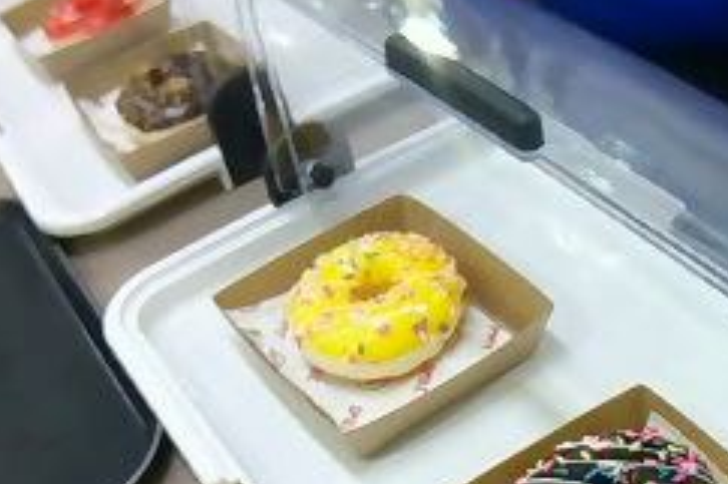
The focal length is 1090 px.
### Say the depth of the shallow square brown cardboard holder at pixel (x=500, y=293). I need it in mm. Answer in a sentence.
In this image, the depth of the shallow square brown cardboard holder at pixel (x=500, y=293) is roughly 563 mm.

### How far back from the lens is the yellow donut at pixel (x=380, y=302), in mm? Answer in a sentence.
The yellow donut at pixel (x=380, y=302) appears at a camera distance of 555 mm.

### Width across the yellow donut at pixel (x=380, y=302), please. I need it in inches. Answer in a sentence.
The width across the yellow donut at pixel (x=380, y=302) works out to 3.6 in.

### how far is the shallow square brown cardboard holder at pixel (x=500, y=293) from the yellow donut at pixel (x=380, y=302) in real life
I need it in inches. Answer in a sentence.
The distance from the yellow donut at pixel (x=380, y=302) to the shallow square brown cardboard holder at pixel (x=500, y=293) is 2.5 in.

